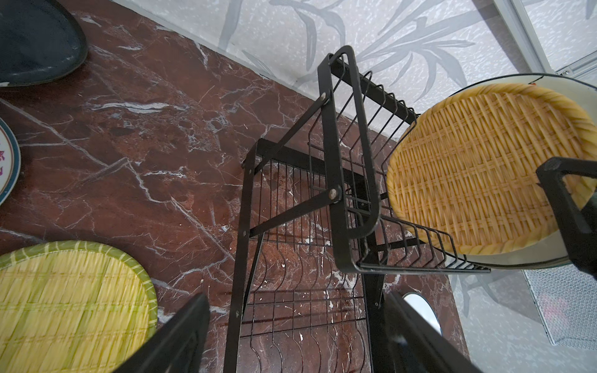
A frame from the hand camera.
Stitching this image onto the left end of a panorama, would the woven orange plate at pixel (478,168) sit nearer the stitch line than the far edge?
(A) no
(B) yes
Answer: B
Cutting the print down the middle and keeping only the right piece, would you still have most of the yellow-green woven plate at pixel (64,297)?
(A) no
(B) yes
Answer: A
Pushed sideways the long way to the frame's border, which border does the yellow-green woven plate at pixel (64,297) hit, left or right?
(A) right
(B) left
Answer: A
